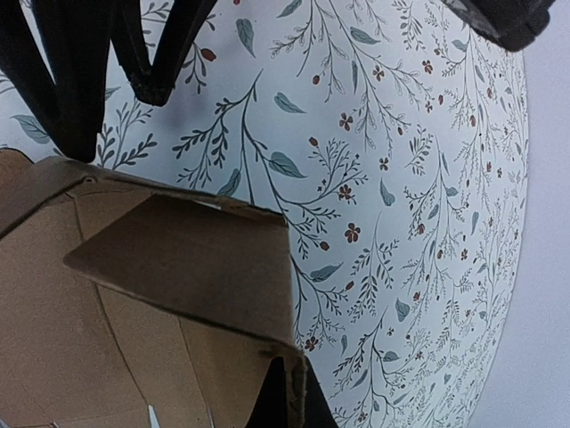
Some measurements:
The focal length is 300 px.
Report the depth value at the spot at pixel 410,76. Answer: 26.5 cm.
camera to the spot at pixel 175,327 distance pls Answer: 19.9 cm.
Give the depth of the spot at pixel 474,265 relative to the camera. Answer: 36.5 cm.
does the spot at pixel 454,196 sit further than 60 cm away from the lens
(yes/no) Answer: No.
